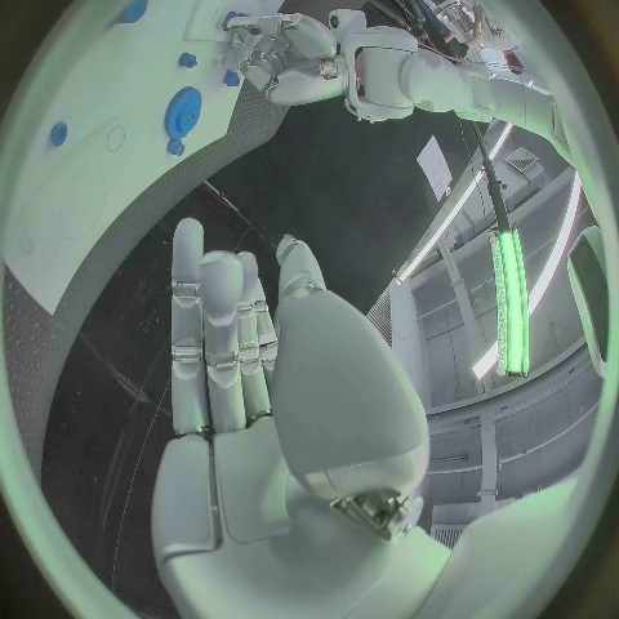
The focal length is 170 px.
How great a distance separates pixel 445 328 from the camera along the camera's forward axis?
7.500ft

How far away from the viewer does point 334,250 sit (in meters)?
1.087

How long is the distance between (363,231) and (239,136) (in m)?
0.873

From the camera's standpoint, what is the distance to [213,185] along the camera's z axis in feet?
2.670

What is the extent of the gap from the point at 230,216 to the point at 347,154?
29.02 inches

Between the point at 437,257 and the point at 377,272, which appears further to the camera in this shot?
the point at 437,257

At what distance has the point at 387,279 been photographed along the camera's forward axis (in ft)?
3.891

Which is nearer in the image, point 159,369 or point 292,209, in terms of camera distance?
point 159,369

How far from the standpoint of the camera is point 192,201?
2.499ft

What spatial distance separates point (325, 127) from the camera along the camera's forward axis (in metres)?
0.750

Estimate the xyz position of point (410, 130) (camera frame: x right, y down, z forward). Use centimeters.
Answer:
(65.6, -87.7, 73.6)

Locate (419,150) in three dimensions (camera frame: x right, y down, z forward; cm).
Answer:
(73.3, -80.6, 78.4)

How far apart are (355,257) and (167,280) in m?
1.088

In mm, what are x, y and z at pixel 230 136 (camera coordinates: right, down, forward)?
(-176, -328, 313)

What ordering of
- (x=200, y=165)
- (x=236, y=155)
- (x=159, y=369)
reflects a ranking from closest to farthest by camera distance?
(x=200, y=165) < (x=236, y=155) < (x=159, y=369)

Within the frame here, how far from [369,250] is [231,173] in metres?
0.936

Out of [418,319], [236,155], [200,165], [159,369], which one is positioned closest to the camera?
[200,165]

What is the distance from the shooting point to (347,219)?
100.0 cm

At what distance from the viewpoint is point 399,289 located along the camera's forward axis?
91.52 inches

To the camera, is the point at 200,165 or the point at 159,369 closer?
the point at 200,165

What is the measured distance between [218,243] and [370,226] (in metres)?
0.911

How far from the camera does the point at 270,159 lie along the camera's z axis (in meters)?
0.822

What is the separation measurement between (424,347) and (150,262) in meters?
3.370
